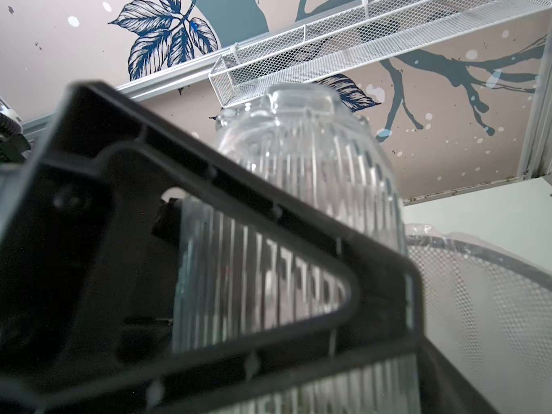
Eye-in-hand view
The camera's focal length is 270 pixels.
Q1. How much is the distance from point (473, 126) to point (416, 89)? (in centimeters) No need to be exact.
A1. 15 cm.

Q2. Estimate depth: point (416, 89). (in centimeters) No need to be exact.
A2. 48 cm.

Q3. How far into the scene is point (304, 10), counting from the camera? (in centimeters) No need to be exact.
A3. 42 cm.

